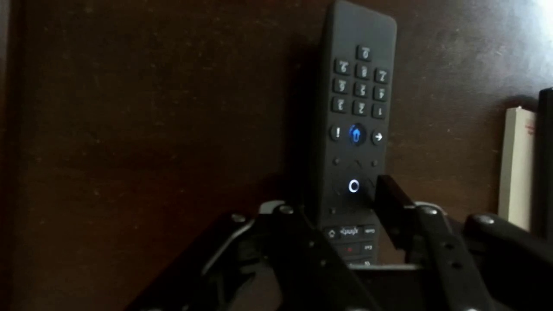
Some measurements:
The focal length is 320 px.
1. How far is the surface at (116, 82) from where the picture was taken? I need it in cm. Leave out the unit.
14.8
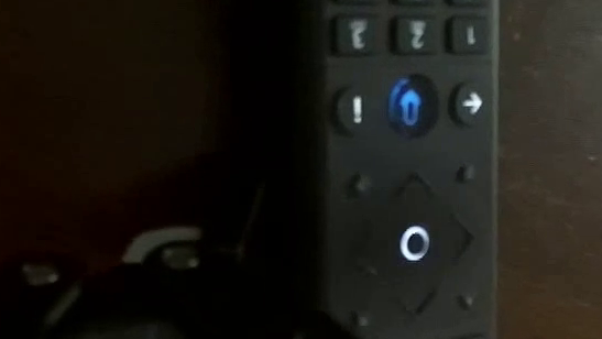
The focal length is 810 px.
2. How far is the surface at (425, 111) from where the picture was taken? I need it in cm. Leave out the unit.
15.3
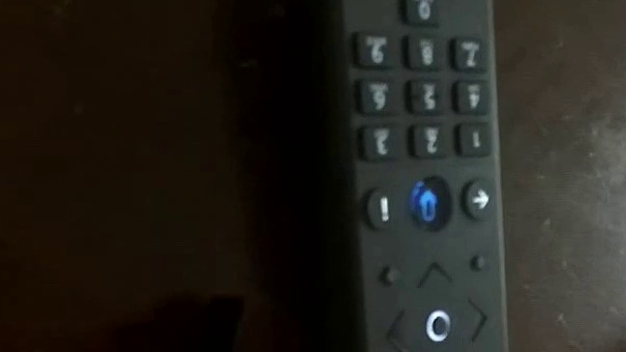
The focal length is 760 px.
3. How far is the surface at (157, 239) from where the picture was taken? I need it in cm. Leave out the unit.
15.6
